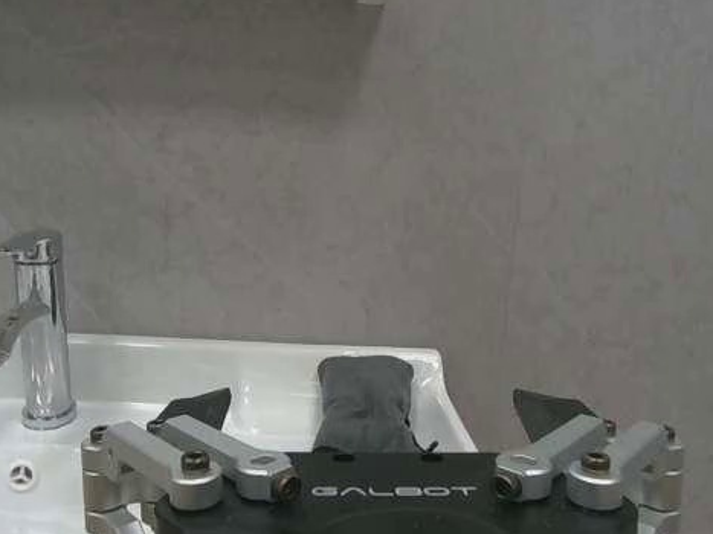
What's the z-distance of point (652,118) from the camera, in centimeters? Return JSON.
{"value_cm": 64.3}
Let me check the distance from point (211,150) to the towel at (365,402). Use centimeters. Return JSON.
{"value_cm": 29.7}
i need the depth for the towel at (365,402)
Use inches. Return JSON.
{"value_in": 21.7}
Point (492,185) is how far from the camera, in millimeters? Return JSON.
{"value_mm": 645}
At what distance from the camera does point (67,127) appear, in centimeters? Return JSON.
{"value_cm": 58.9}
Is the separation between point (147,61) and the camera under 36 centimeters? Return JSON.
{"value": false}
